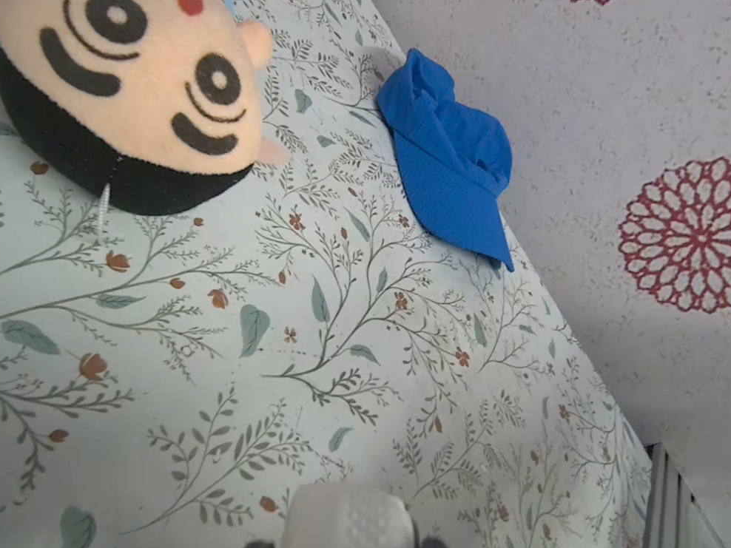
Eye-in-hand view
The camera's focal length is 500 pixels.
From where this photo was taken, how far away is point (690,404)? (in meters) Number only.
0.646
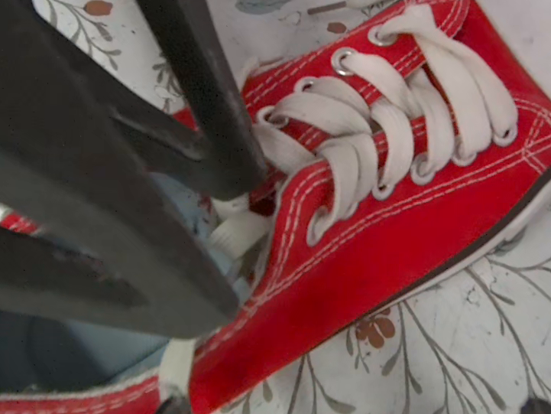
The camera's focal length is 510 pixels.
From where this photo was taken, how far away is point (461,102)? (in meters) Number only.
0.145
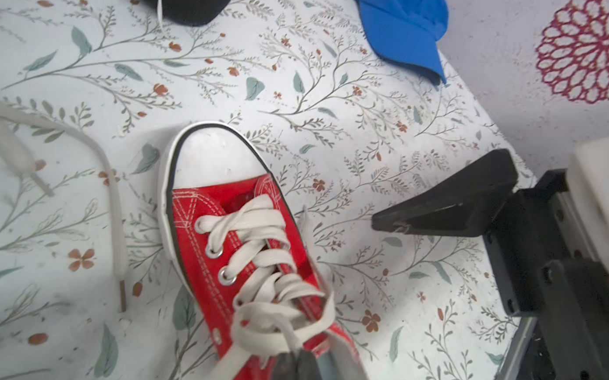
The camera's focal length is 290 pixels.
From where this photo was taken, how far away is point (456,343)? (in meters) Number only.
0.276
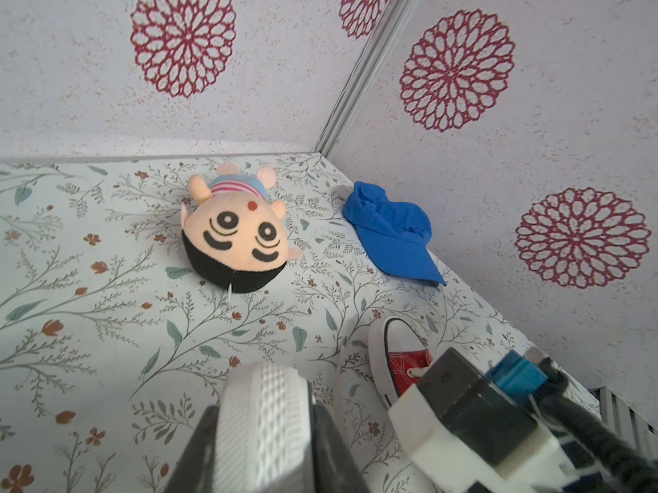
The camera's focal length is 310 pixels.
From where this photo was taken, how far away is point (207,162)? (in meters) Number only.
0.514
